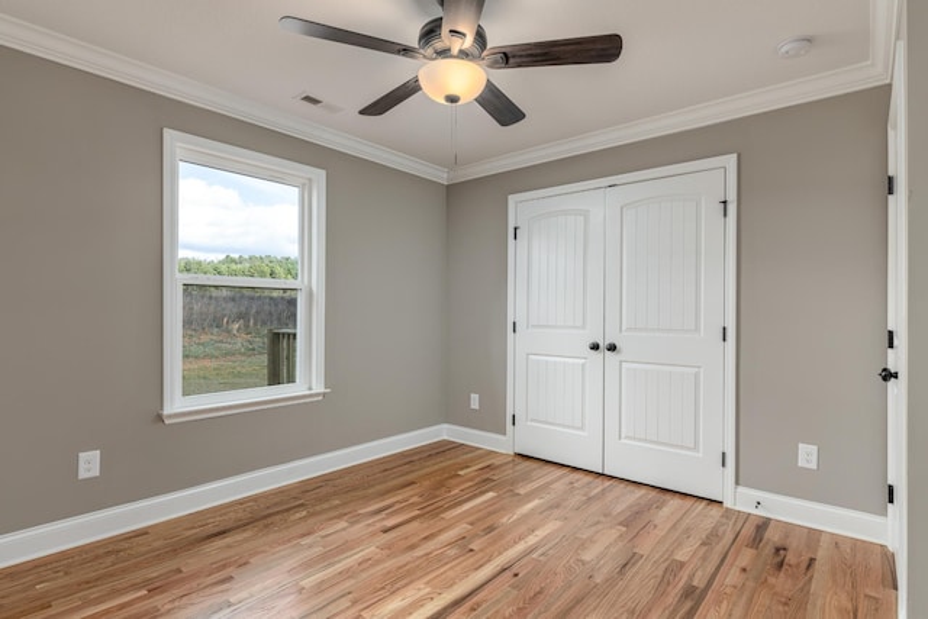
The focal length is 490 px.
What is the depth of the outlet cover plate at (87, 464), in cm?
249.0
